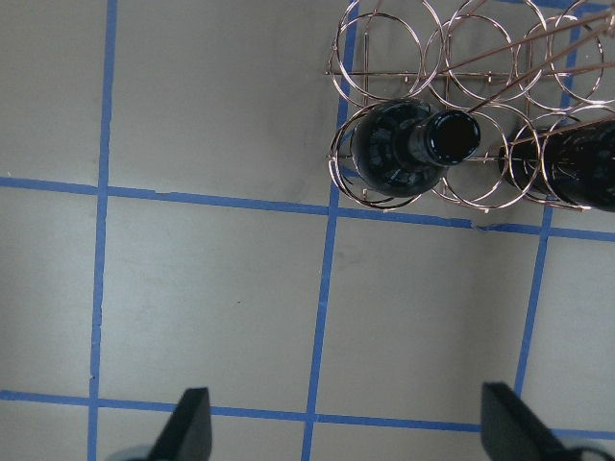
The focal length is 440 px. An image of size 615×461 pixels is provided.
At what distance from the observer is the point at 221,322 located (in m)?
0.491

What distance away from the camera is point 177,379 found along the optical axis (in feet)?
1.632

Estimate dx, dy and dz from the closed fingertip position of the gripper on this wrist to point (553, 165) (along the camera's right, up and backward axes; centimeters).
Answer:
(18.6, 11.1, -20.2)

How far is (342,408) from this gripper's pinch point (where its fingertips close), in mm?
381

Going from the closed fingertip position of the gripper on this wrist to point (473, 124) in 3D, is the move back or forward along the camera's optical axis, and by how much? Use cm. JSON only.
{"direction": "forward", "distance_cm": 6.2}

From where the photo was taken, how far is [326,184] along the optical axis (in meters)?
0.476

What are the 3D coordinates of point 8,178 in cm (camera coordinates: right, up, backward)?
(-31.9, 5.2, -46.1)

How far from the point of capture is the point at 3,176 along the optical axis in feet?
1.512

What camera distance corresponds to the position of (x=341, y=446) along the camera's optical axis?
0.516 meters

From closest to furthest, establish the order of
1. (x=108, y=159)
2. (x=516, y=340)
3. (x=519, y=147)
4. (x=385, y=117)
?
(x=385, y=117) < (x=519, y=147) < (x=108, y=159) < (x=516, y=340)

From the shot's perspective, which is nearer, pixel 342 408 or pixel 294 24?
pixel 294 24

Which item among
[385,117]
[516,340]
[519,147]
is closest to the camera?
[385,117]

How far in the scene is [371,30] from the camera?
458 mm

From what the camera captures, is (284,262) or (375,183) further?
(284,262)

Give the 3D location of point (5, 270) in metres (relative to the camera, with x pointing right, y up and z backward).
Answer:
(-0.330, -0.046, -0.474)

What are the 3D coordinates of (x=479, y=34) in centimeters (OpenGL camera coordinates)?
(17.3, 20.2, -46.2)

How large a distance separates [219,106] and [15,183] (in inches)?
8.99

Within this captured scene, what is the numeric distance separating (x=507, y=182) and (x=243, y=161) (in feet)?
0.935

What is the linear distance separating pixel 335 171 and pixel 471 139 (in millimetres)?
251

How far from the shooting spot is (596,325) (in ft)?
1.671

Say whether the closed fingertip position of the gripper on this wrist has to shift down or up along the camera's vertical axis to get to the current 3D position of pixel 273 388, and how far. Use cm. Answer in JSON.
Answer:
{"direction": "down", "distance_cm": 12.3}

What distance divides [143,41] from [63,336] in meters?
0.327

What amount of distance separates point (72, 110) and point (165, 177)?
4.51 inches

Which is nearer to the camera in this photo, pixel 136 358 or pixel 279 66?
pixel 279 66

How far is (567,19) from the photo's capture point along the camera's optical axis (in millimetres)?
463

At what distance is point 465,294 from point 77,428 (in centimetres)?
46.4

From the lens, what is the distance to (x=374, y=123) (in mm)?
307
